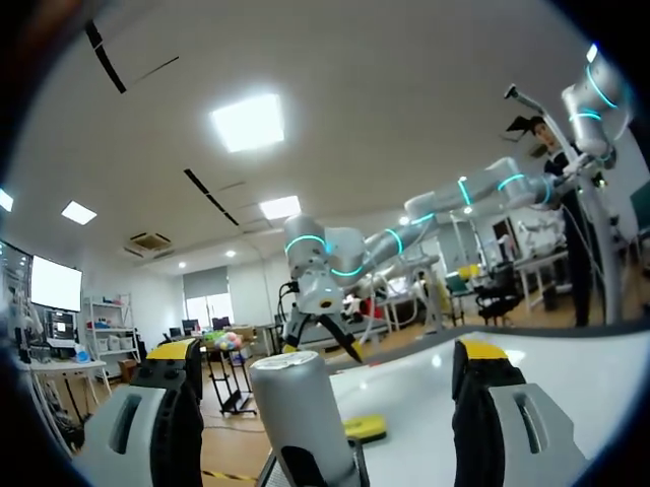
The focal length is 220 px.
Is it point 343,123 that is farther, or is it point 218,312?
point 218,312

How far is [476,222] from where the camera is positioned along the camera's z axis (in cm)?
470.9

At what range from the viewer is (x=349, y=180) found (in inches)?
121.72

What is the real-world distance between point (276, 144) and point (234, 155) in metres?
0.482

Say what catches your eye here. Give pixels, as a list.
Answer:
- probe (305, 426)

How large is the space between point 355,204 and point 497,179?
3.399 metres

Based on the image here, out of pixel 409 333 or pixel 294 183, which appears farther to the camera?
pixel 409 333

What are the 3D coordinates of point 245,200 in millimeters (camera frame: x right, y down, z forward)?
(-1242, -744, 2922)

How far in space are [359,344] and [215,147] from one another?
7.268 feet

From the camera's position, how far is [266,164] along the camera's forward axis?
91.22 inches

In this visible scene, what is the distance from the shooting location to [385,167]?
2.919m

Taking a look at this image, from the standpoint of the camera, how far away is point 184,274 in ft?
15.712

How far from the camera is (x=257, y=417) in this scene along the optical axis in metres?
1.537

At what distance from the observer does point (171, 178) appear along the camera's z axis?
74.51 inches

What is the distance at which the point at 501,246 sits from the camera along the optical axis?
4.205 meters

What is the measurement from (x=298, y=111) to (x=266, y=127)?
330mm

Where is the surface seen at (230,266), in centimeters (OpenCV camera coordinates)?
(-246.4, 37.5, 489.6)

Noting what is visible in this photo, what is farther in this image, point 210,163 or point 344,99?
point 210,163
